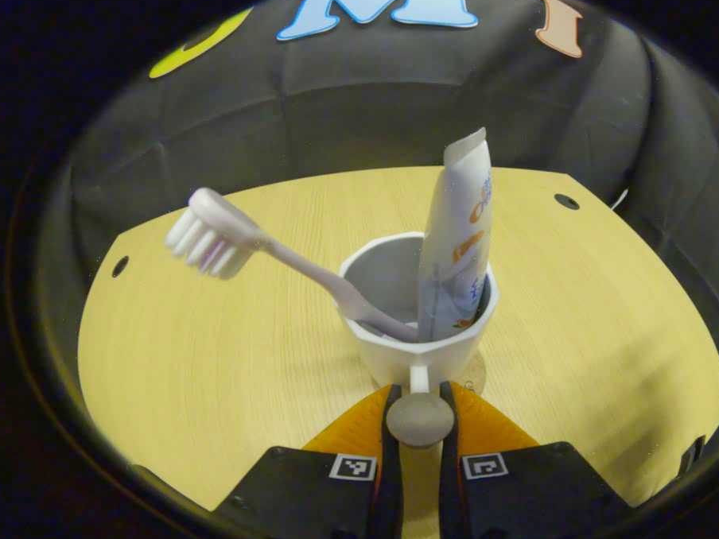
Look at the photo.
The depth of the spot at (429, 98) is 35.8 cm.
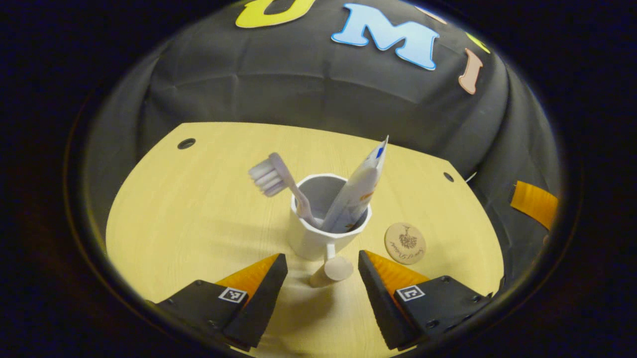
The depth of the round tan coaster at (404, 243) is 23.4 cm.
